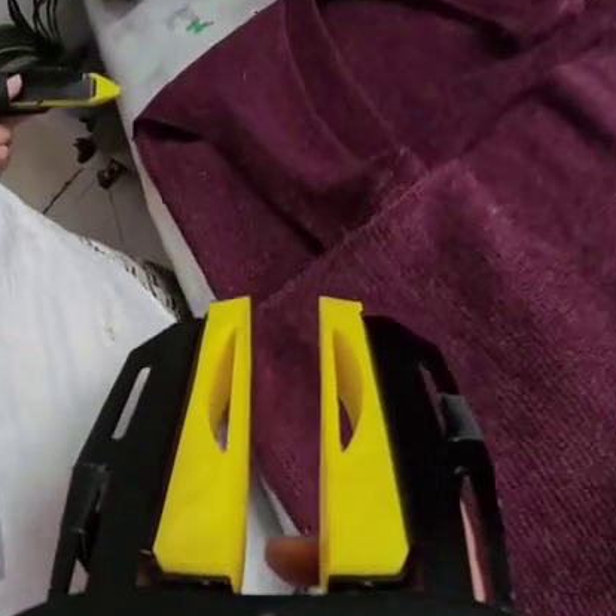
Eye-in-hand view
vest dress position in the image	[497, 210]
sensor-to-point at [247, 261] distance	0.308 metres.
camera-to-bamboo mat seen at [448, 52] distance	Not in view.
